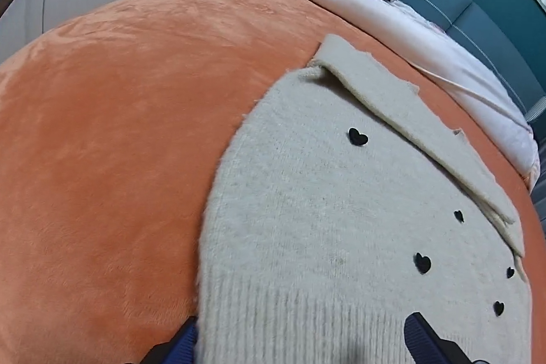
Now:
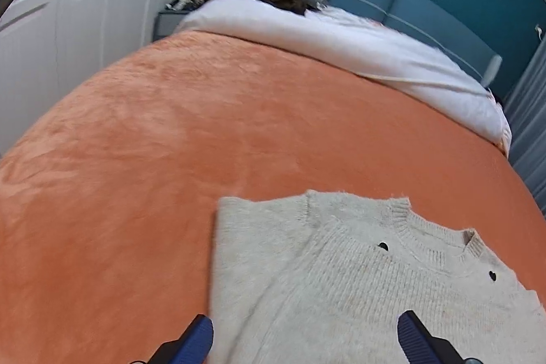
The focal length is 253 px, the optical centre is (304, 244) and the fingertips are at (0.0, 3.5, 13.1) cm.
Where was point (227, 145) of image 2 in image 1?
[286, 59]
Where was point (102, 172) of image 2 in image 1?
[164, 40]
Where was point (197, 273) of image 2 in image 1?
[231, 127]
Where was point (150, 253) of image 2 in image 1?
[192, 99]
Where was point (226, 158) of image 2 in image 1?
[283, 66]
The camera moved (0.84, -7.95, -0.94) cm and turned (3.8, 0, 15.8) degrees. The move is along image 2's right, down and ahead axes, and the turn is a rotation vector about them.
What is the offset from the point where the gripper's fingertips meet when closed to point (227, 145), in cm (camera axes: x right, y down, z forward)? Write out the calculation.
Match in image 1: (286, 59)
Lens distortion: too large to triangulate
Depth by eye ≈ 27.1 cm
Right of the camera ≈ -9.0 cm
Down from the camera ≈ -11.6 cm
Offset = (right, down, depth) - fingertips = (-9.0, -11.6, 27.1) - (0.0, 3.5, 13.1) = (-9.0, -15.1, 14.0) cm
If I closed now, would that point be between the fingertips? no
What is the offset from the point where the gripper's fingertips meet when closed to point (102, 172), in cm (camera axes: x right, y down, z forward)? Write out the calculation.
Match in image 1: (164, 40)
Lens distortion: too large to triangulate
Depth by eye ≈ 18.9 cm
Right of the camera ≈ -20.5 cm
Down from the camera ≈ -7.3 cm
Offset = (right, down, depth) - fingertips = (-20.5, -7.3, 18.9) - (0.0, 3.5, 13.1) = (-20.5, -10.8, 5.8) cm
If I closed now, would that point be between the fingertips? no
